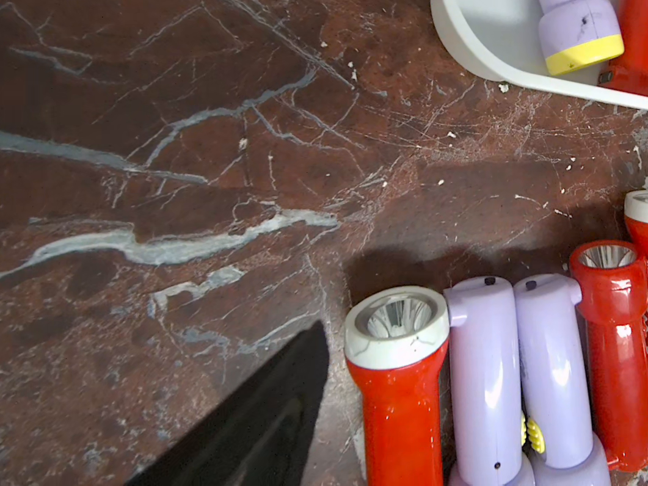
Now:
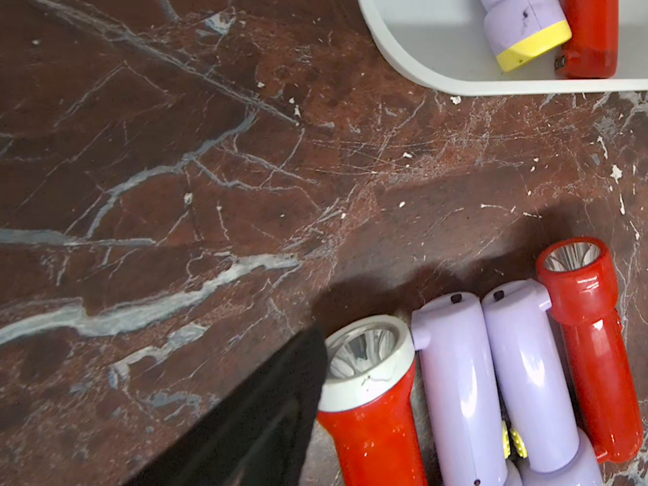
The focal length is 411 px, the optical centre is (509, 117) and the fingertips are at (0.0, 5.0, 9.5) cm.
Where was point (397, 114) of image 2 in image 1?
[447, 93]
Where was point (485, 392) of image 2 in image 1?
[509, 378]
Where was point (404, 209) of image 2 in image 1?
[442, 187]
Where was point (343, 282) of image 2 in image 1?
[376, 250]
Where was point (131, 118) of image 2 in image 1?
[201, 58]
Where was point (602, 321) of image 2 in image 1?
[629, 325]
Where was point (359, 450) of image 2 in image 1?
[383, 413]
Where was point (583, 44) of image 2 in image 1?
[632, 63]
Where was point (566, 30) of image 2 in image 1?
[619, 45]
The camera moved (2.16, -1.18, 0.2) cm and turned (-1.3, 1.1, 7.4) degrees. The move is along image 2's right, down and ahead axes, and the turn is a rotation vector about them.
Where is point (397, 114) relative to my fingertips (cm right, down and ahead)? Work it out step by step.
Match in image 1: (447, 93)
Lens distortion: small
With the camera's turn undone = (447, 93) rotated by (1.3, -1.1, -7.4) degrees = (436, 92)
Disparity in x = 436 - 397 = 39 px
Pixels from centre = 436 - 509 = -73 px
Depth = (focal length * move right - pixels from centre * move ahead) / disparity = (411 * 2.16 - (-73) * 0.2) / 39 = (887.76 - (-14.6)) / 39 = 902.36 / 39 = 23.1 cm
Right of the camera = (x - centre x) * depth / focal length = (397 - 509) * 23.1 / 411 = -6.3 cm
Down from the camera = (y - centre y) * depth / focal length = (114 - 117) * 23.1 / 411 = -0.2 cm
From the fingertips = (right, down, depth) - fingertips = (-6.3, -0.2, 23.1) - (0.0, 5.0, 9.5) = (-6.3, -5.2, 13.6) cm
If I closed now, would that point be between the fingertips? no
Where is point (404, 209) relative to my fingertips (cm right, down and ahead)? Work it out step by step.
Match in image 1: (442, 187)
Lens distortion: small
With the camera's turn undone = (442, 187) rotated by (1.3, -1.1, -7.4) degrees = (443, 186)
Disparity in x = 443 - 404 = 39 px
Pixels from centre = 443 - 509 = -66 px
Depth = (focal length * move right - pixels from centre * move ahead) / disparity = (411 * 2.16 - (-66) * 0.2) / 39 = (887.76 - (-13.2)) / 39 = 900.96 / 39 = 23.1 cm
Right of the camera: about -5.9 cm
Down from the camera: about 4.8 cm
From the fingertips = (right, down, depth) - fingertips = (-5.9, 4.8, 23.1) - (0.0, 5.0, 9.5) = (-5.9, -0.2, 13.6) cm
If I closed now, would that point be between the fingertips? no
